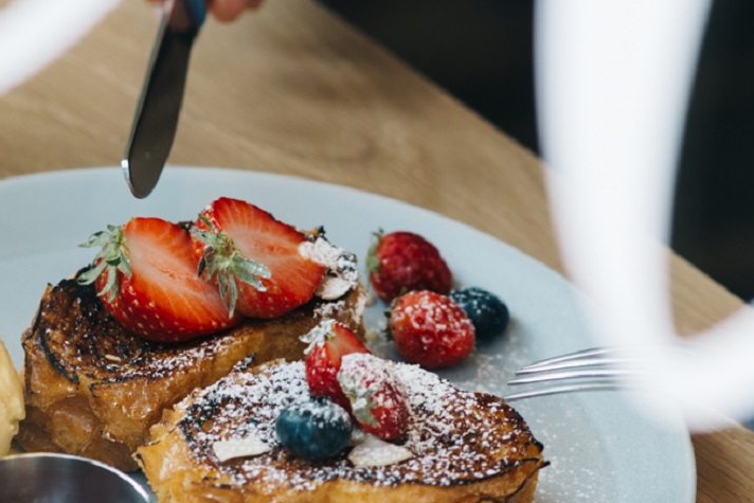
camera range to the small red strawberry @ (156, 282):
564 mm
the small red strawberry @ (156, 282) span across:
30 mm
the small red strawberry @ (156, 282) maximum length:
43 mm
